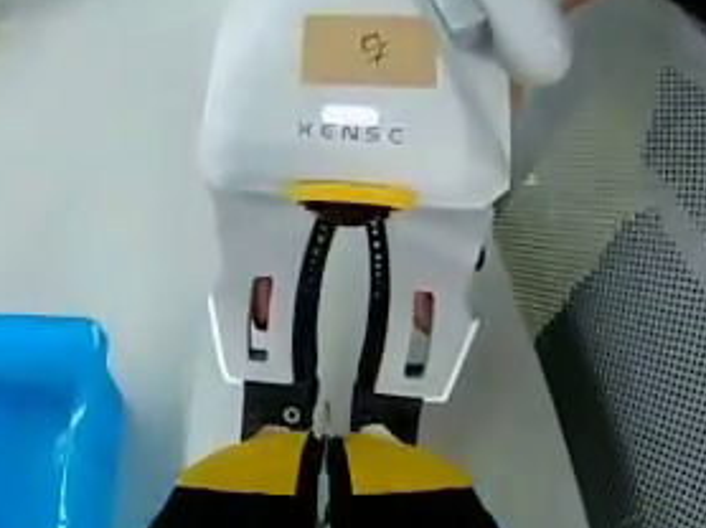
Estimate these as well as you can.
nearer to lens (the spot at x=394, y=21 / the spot at x=387, y=346): the spot at x=394, y=21
relative depth the spot at x=153, y=90 wrt the spot at x=280, y=153: 11.7 in
camera-to-spot at x=118, y=478 distance: 7.9 in
the spot at x=486, y=1 depth from viewpoint: 3.8 in
